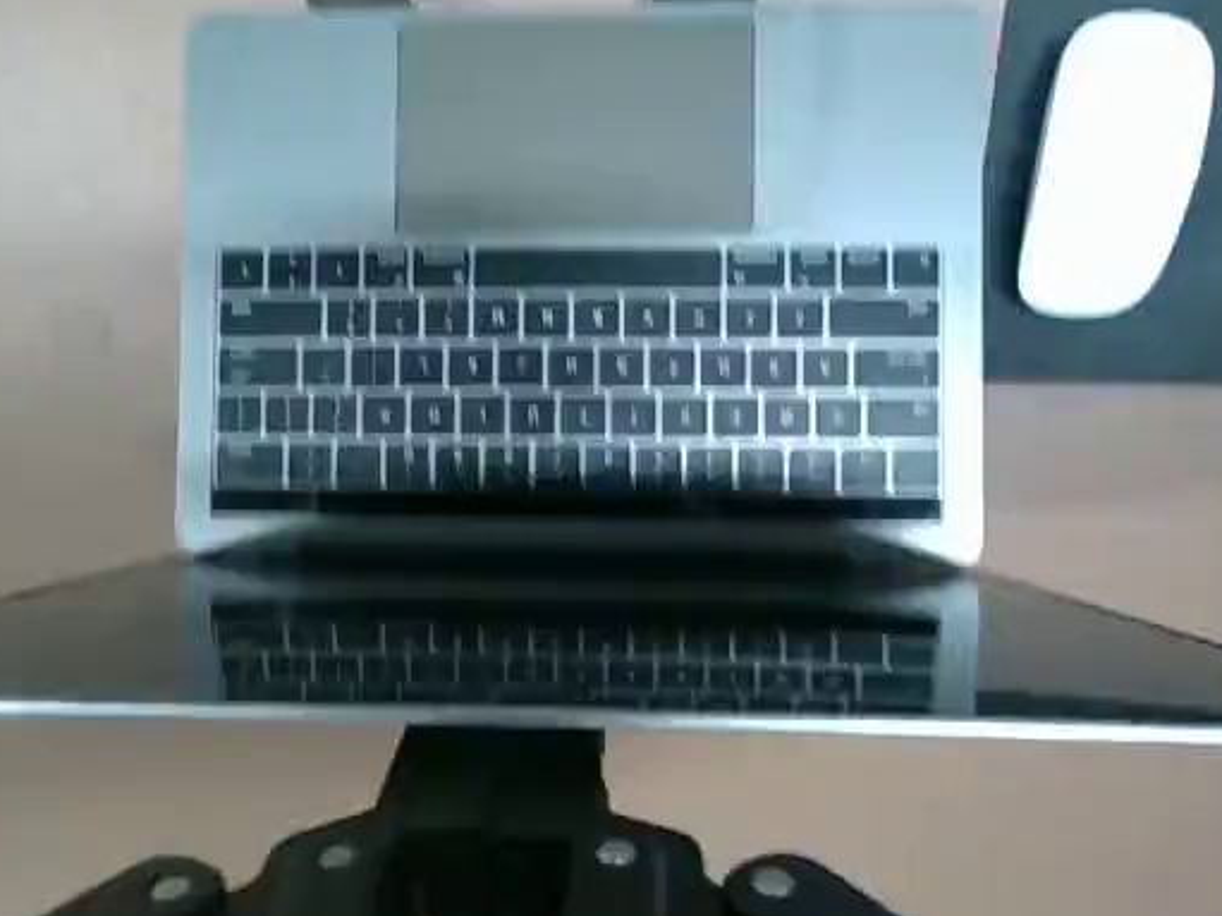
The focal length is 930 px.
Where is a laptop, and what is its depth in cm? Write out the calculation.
Position in the image: (565, 278)
Edge pixels: (186, 270), (979, 282)
Size in pixels = √((979 - 186)² + (282 - 270)²) = 793 px
Physical size ≈ 30.1 cm
Depth = focal length × physical size / size in pixels = 930 × 30.1 / 793 = 35.3 cm
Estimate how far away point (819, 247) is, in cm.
34.3
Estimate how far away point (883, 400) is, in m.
0.340
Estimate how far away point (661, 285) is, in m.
0.347
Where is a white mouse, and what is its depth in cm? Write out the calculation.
Position in the image: (1127, 115)
Edge pixels: (1086, 316), (1151, 9)
Size in pixels = √((1151 - 1086)² + (316 - 9)²) = 314 px
Physical size ≈ 11.4 cm
Depth = focal length × physical size / size in pixels = 930 × 11.4 / 314 = 33.8 cm
